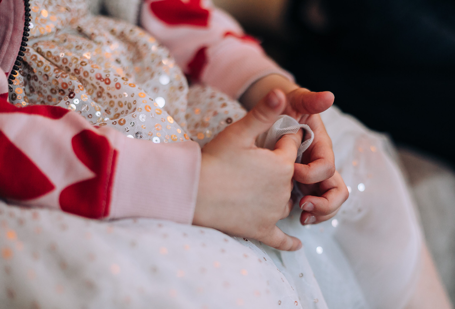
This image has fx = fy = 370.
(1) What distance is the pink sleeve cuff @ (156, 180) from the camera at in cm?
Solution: 21.5
